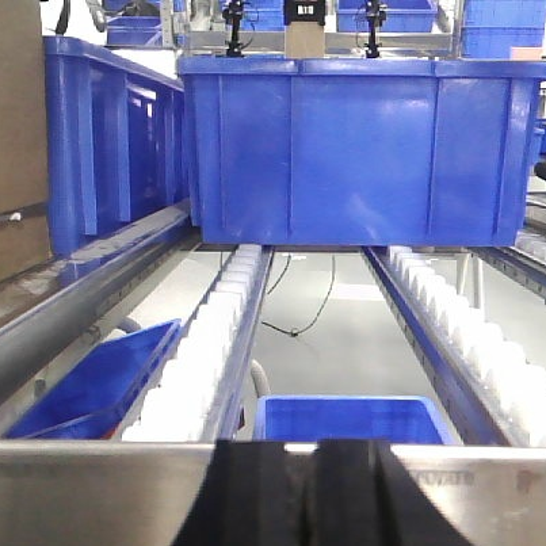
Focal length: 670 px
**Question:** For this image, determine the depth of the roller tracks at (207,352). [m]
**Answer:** Roughly 0.357 metres

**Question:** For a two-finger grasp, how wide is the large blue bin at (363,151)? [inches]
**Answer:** Roughly 7.0 inches

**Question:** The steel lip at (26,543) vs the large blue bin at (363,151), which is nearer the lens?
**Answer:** The steel lip

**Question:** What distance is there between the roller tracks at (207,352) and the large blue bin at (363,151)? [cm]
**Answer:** Roughly 35.9 centimetres

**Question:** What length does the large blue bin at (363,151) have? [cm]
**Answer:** Roughly 34.8 centimetres

